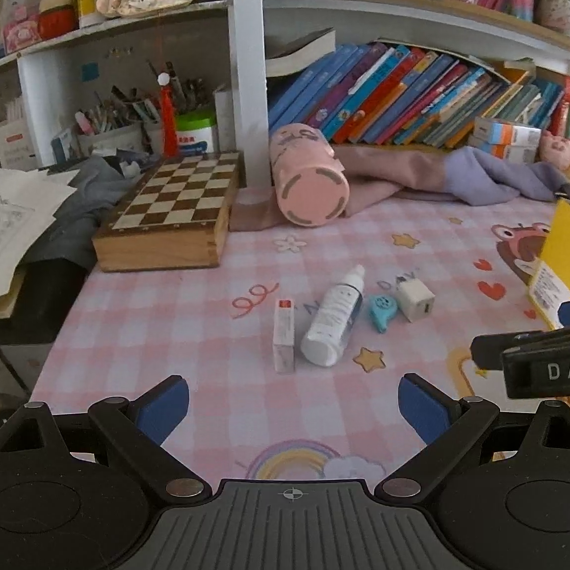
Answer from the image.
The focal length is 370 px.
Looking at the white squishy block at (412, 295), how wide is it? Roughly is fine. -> 3 cm
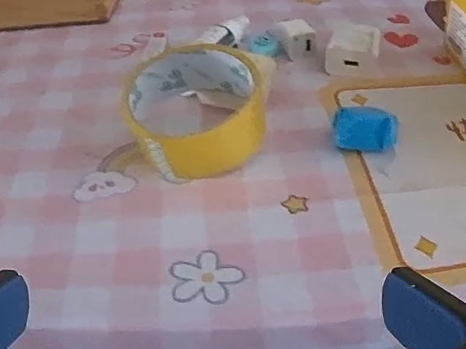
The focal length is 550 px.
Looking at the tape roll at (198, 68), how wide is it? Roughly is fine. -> 9 cm
